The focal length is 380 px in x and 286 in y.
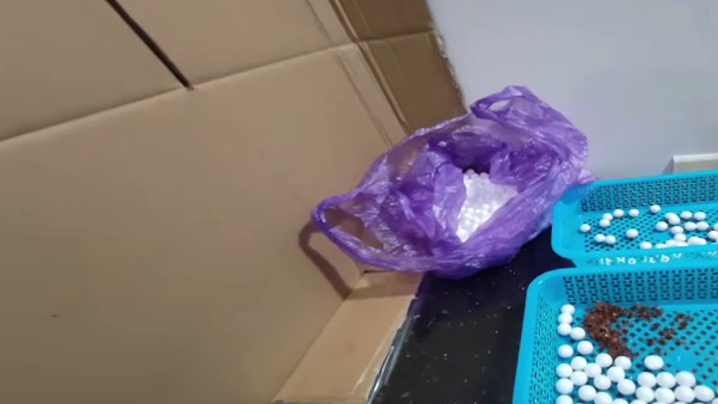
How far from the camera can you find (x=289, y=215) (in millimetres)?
518

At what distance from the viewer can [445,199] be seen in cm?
49.0

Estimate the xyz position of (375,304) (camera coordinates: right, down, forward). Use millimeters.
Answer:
(18, 178, 533)

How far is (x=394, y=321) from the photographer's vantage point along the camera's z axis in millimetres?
482

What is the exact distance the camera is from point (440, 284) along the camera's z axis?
1.685 feet

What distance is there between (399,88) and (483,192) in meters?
0.243

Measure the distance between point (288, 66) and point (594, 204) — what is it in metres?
0.457

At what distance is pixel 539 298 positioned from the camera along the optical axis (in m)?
0.348

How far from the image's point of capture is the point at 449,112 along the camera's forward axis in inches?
24.15

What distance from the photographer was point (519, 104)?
0.570m

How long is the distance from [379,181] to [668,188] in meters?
0.418

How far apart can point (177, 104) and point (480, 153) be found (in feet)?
1.215

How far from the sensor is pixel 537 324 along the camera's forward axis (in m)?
0.322

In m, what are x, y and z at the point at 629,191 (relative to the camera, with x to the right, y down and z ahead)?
(0.379, -0.028, 0.475)

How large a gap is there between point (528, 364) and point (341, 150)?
1.461 ft

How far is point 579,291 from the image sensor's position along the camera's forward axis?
358 mm

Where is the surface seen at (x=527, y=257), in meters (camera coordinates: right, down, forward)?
(0.224, 0.104, 0.508)

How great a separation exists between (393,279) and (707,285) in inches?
15.84
